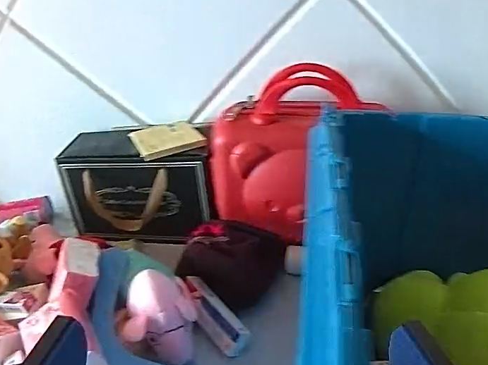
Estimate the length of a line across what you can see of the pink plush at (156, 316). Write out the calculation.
Real size ≈ 8.3 cm
Edges: (128, 312), (192, 322)
Size in the image = √((192 - 128)² + (322 - 312)²) = 65 px
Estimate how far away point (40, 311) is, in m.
0.505
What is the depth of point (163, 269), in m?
0.620
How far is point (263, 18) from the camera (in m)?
0.673
